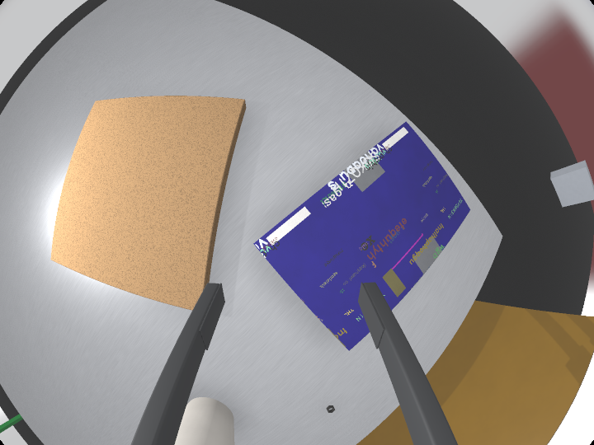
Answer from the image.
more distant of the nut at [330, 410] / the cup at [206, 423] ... the nut
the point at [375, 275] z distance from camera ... 21.0 cm
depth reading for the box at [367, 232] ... 21.4 cm
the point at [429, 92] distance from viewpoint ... 123.4 cm
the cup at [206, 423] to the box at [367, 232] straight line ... 25.8 cm
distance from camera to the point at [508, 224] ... 118.9 cm
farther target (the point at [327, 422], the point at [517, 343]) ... the point at [517, 343]
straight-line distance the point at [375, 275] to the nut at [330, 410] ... 19.2 cm
